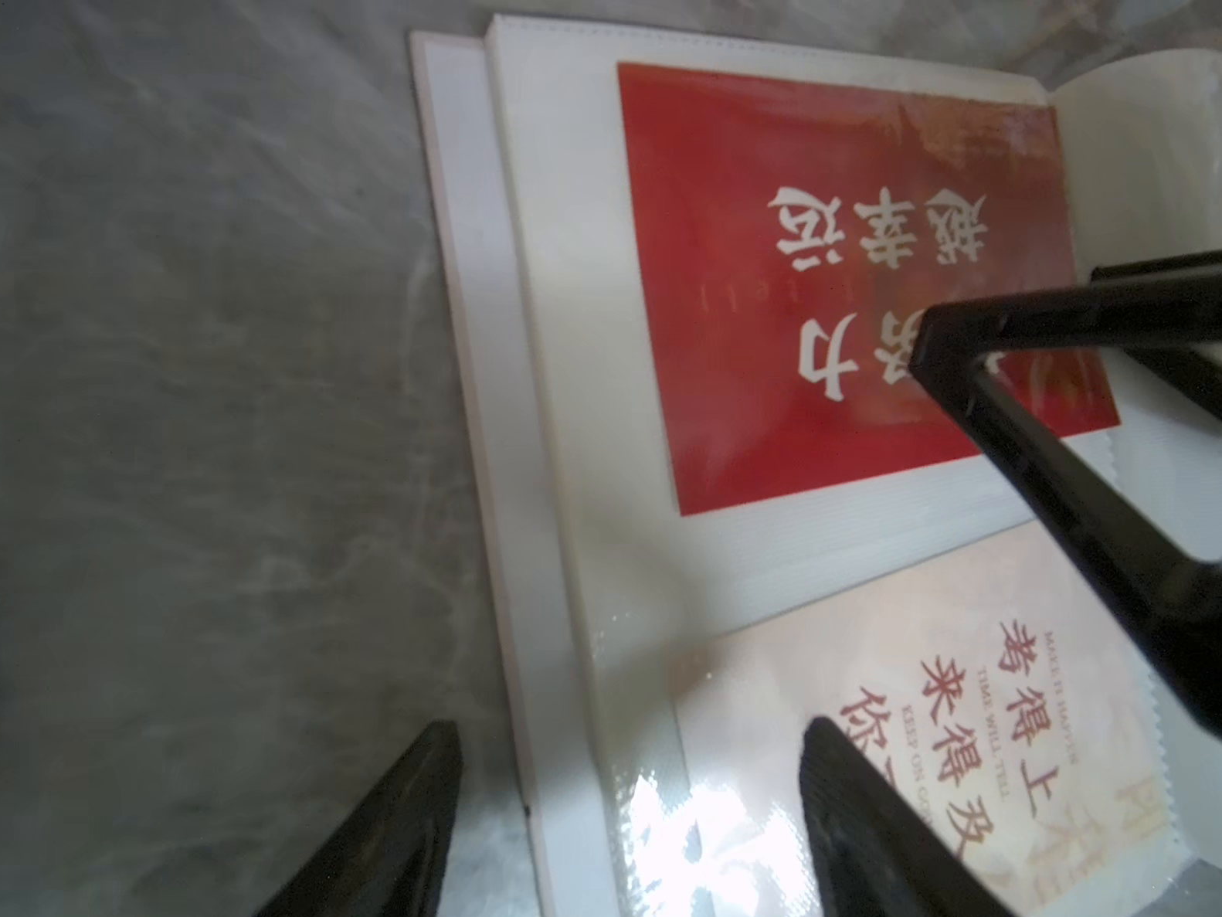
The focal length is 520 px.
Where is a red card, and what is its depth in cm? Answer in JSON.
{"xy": [829, 210], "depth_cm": 13.2}
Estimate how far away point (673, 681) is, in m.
0.114
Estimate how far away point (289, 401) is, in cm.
9.7
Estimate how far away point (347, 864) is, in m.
0.063
